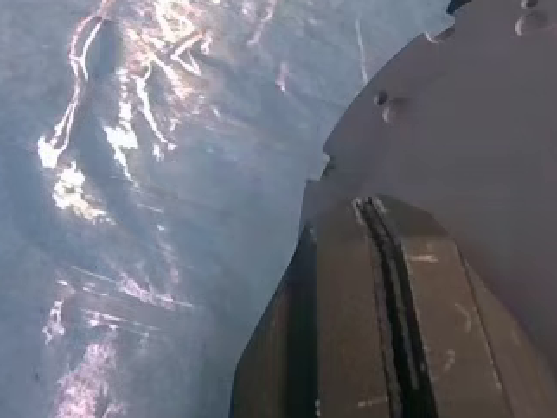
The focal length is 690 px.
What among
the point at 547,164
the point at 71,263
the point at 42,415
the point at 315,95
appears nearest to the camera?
the point at 547,164

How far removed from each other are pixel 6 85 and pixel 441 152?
134 mm

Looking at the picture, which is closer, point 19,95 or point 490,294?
point 490,294

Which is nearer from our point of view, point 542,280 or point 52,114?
point 542,280

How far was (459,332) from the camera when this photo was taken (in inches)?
2.65

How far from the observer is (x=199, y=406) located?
14.9cm

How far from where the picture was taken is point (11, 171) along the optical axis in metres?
0.171

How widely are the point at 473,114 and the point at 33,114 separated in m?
0.127

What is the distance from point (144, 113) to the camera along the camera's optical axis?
20.6 cm

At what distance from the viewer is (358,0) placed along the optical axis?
330mm

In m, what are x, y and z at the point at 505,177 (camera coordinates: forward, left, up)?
(0.098, -0.033, 0.005)

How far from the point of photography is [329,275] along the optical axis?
0.241 ft

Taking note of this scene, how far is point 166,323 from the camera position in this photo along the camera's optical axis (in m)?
0.160

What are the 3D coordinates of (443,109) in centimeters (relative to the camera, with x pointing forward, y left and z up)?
(11.2, -2.7, 1.6)

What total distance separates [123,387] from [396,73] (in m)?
0.084

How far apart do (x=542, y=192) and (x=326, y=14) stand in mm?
227

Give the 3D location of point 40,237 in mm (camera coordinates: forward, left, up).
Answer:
(161, 55, -7)

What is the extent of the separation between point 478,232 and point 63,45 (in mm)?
159

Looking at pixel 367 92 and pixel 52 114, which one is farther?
pixel 52 114

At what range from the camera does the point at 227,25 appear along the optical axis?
261 millimetres

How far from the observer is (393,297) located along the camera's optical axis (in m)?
0.072

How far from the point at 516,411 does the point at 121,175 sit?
0.465ft

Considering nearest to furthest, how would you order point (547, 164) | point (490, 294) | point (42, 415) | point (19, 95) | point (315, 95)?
point (490, 294), point (547, 164), point (42, 415), point (19, 95), point (315, 95)
